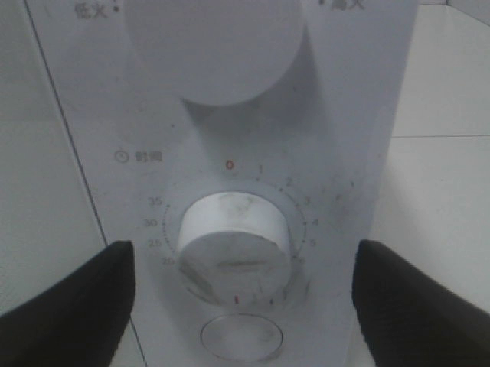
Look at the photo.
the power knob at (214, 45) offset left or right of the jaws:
0.3 inches left
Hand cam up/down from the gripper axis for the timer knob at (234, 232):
up
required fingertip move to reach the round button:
0.1 inches left, 2.2 inches down, 1.2 inches forward
